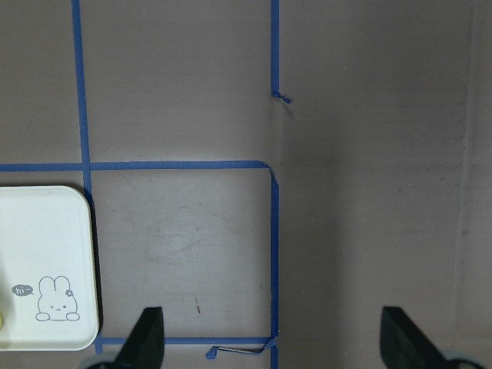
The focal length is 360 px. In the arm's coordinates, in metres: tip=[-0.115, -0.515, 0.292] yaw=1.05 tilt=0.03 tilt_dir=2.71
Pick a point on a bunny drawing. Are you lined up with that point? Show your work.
Bunny drawing: at (57, 304)
Spot straight below the gripper: (260, 210)
Error right in the picture ≈ -0.274 m
Error up in the picture ≈ -0.123 m
Picture right, in the arm's axes = (cos(yaw), sin(yaw)) = (cos(1.05), sin(1.05)) = (0.498, 0.867)
Picture up, in the arm's axes = (-sin(yaw), cos(yaw)) = (-0.867, 0.498)
Move = error right * picture right + error up * picture up = -0.274 * (0.498, 0.867) + (-0.123) * (-0.867, 0.498) = (-0.030, -0.299) m
Target = tip + move = (-0.115, -0.515) + (-0.030, -0.299) = (-0.145, -0.814) m
Distance to move = sqrt((-0.030)^2 + (-0.299)^2) = 0.301 m
Lined up (within 0.02 m)? 0.301 >= 0.02, so no
